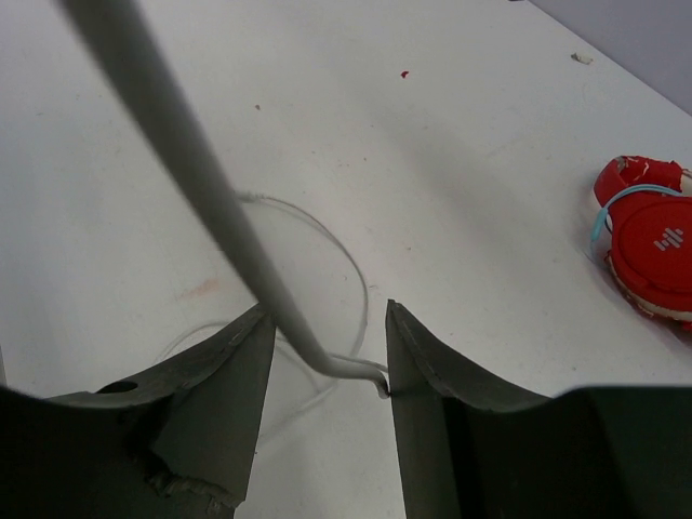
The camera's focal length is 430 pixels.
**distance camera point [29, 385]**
It's 209 millimetres away.

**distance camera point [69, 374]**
It's 215 millimetres away.

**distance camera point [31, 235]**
It's 257 millimetres away.

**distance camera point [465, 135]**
It's 399 millimetres away.

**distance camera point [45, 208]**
It's 270 millimetres away.

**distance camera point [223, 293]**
It's 257 millimetres away.

